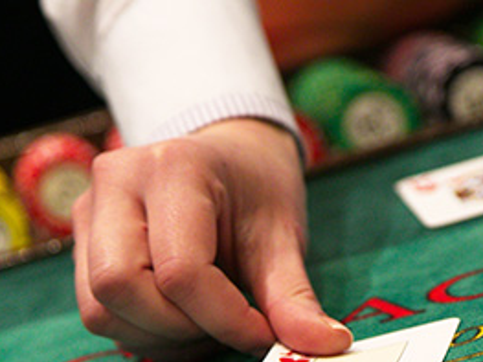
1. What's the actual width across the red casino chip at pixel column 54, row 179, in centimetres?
4.2 centimetres
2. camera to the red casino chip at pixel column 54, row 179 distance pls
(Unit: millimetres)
688 millimetres
